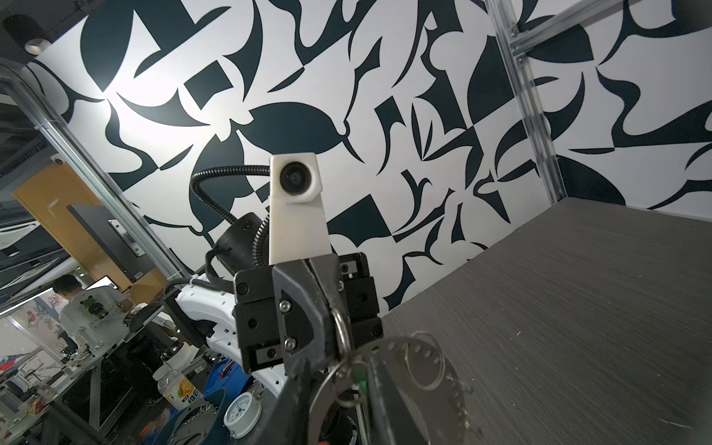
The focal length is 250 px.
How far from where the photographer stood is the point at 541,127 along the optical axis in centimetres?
67.1

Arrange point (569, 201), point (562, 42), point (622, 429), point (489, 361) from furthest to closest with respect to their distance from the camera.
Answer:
point (569, 201), point (562, 42), point (489, 361), point (622, 429)

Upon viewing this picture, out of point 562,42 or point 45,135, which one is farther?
point 45,135

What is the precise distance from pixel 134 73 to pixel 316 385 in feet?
2.49

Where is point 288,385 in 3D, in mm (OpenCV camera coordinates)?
(-16, 46, 77)

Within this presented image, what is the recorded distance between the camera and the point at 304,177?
0.17 m

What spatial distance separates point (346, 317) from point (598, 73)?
0.74 metres

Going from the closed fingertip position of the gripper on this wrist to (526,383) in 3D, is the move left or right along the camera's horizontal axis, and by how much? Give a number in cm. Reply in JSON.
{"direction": "right", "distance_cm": 29.9}

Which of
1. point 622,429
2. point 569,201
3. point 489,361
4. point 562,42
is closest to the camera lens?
point 622,429

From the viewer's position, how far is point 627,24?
43.6 cm

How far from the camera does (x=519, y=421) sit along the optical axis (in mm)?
362

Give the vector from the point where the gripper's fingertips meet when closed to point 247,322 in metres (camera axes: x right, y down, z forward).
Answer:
(-0.060, 0.010, 0.072)

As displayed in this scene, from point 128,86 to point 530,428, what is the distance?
0.97 metres

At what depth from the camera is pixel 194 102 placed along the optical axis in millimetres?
595

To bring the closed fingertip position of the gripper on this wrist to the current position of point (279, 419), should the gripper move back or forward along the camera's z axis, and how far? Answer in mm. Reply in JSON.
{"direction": "back", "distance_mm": 30}

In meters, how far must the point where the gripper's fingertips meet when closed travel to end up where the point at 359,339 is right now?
0.08

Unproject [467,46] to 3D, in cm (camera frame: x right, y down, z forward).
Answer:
(32.5, -42.3, 63.1)

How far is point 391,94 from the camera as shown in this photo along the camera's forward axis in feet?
2.09

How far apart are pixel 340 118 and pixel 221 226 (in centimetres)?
41.3

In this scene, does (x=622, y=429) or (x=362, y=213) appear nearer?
(x=622, y=429)

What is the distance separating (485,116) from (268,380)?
78.2cm

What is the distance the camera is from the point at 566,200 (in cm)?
67.7

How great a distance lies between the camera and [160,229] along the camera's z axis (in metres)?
0.66

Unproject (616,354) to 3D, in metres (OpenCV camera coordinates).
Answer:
(0.405, 0.176, 0.363)

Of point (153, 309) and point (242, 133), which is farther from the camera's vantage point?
point (153, 309)

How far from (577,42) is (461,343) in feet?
2.05

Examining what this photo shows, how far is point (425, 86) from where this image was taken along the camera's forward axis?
0.64 m
